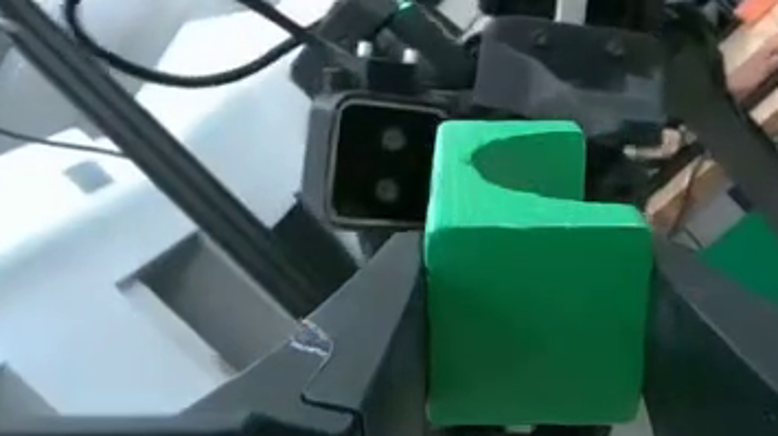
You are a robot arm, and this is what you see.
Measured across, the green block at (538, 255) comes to 0.03 meters.
